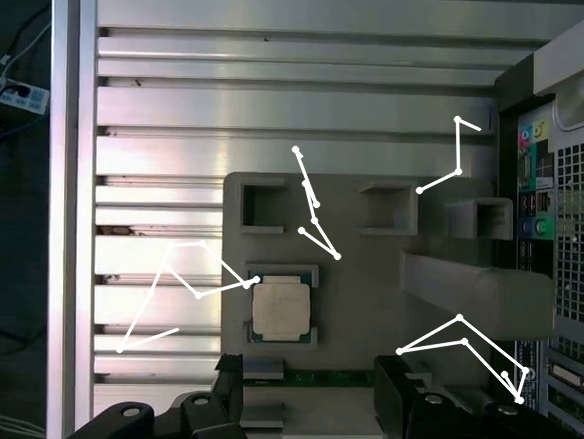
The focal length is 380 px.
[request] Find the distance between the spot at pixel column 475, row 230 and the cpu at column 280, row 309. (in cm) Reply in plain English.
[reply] It comes to 15 centimeters.
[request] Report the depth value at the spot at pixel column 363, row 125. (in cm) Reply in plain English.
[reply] 30 centimeters, roughly.
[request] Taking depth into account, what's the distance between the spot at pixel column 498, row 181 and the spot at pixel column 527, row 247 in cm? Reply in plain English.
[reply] Around 5 centimeters, point to point.
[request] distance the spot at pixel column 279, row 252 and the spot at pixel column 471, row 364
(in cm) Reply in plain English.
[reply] Roughly 18 centimeters.
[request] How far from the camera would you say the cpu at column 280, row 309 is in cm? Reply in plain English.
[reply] About 28 centimeters from the camera.
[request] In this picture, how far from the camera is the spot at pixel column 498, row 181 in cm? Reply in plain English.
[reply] Looks like 29 centimeters.
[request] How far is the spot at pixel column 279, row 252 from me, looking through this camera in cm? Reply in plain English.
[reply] The depth is 29 centimeters.
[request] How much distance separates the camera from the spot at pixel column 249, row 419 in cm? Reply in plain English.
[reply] About 27 centimeters from the camera.
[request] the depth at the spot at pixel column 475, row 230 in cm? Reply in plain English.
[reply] The depth is 26 centimeters.
